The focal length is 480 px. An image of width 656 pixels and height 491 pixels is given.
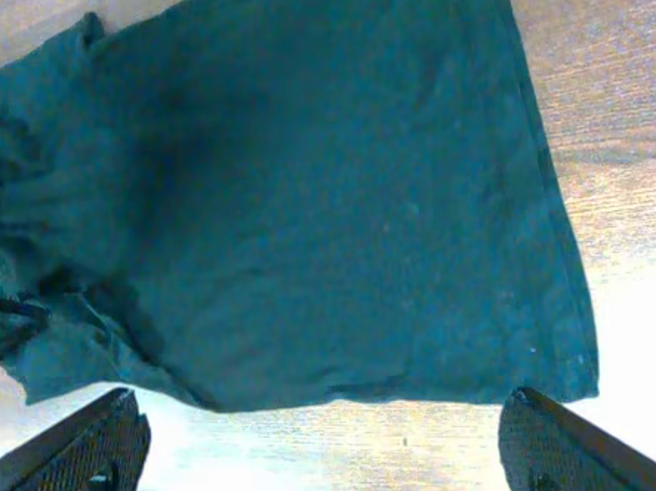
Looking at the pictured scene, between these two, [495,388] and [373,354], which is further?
[373,354]

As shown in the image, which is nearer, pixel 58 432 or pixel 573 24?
pixel 58 432

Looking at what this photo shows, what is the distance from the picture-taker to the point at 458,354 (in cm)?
34.1

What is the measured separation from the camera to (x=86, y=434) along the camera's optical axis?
0.242 ft

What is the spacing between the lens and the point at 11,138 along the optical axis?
1.640ft

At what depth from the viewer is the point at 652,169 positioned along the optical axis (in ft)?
1.00

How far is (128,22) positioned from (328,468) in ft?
1.47

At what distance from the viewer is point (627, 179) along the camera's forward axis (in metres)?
0.31

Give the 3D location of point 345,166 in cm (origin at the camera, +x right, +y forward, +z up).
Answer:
(1.4, 37.6, 6.2)

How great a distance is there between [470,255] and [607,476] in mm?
287

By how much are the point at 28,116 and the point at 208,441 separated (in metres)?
0.39

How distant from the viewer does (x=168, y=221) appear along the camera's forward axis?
1.423 feet

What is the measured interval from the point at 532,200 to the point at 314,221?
6.30 inches

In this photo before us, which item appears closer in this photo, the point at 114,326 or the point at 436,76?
the point at 436,76

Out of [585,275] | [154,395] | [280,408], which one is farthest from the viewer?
[154,395]

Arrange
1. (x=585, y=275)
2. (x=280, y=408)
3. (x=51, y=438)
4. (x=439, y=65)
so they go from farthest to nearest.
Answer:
(x=280, y=408) > (x=439, y=65) > (x=585, y=275) > (x=51, y=438)

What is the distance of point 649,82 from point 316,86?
231mm

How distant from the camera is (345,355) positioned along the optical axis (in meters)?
0.37

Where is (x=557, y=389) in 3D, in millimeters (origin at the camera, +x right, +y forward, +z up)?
(150, 317, -94)

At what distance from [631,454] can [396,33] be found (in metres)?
0.35

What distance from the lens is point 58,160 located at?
48.0cm

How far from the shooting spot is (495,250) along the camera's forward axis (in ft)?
1.10

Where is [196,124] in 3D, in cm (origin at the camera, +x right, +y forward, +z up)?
(-11.8, 42.6, 10.8)
